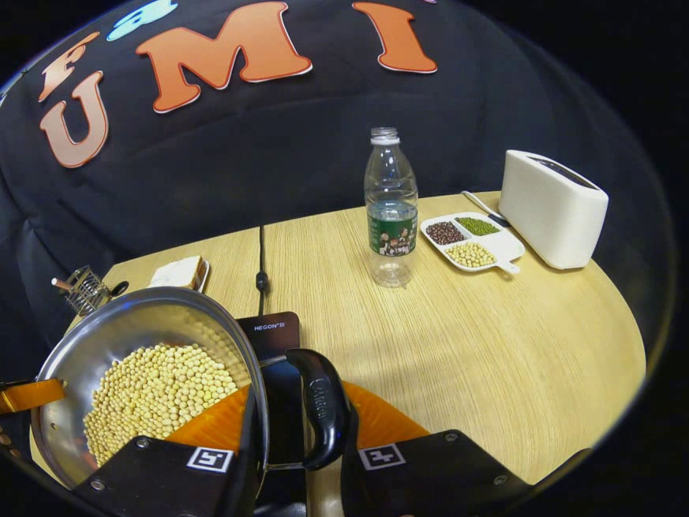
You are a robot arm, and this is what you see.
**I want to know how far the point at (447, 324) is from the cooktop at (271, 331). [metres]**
0.206 m

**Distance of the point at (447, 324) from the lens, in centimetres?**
28.3 cm

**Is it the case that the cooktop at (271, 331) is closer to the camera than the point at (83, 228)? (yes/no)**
yes

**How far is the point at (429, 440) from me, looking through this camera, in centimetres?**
6.6 cm

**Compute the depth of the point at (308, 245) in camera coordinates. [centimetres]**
44.9 cm

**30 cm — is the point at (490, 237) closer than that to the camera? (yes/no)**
no

